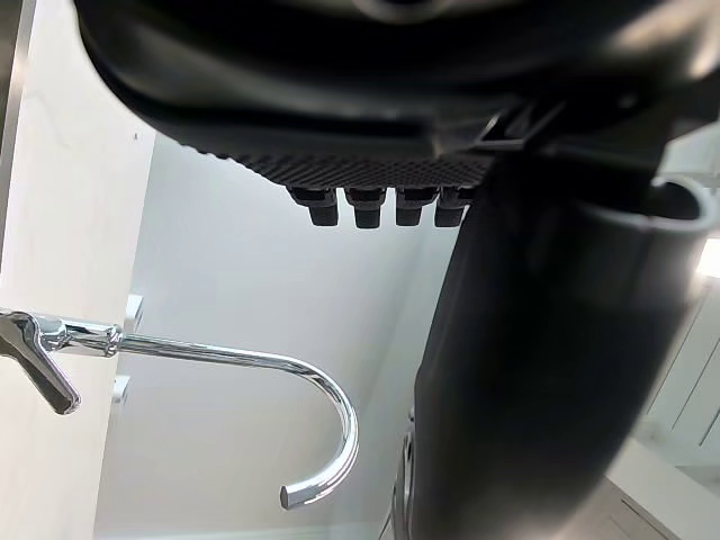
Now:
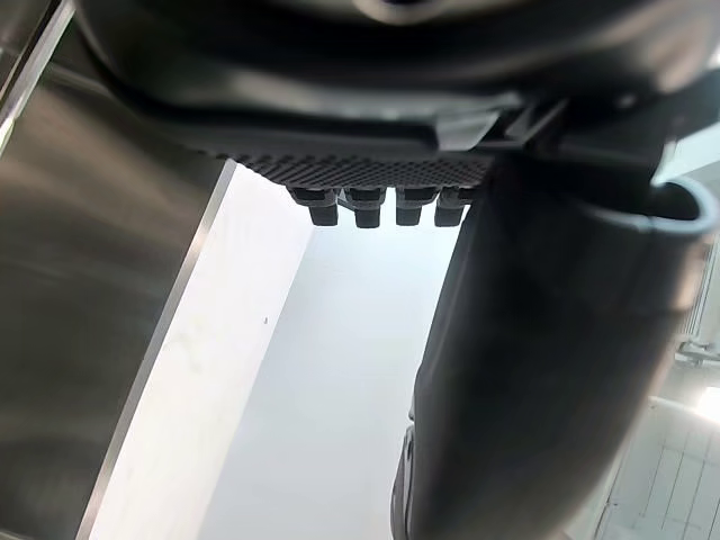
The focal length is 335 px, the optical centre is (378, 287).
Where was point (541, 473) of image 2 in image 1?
on the gripper
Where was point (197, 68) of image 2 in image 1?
on the gripper
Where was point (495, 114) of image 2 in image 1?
on the gripper
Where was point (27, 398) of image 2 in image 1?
out of view
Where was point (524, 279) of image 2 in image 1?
on the gripper
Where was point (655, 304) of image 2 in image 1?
on the gripper
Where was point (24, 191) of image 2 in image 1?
out of view
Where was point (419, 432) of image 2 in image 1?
on the gripper
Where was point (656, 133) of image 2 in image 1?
on the gripper
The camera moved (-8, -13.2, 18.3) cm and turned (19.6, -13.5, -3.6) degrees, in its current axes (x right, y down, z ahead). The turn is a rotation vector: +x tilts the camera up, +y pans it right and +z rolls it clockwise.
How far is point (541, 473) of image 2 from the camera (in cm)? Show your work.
Match in image 1: it moves with the camera, so can't triangulate
Estimated depth ≈ 5.5 cm
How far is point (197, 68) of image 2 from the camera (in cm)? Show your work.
Match in image 1: it moves with the camera, so can't triangulate
Estimated depth ≈ 4.1 cm
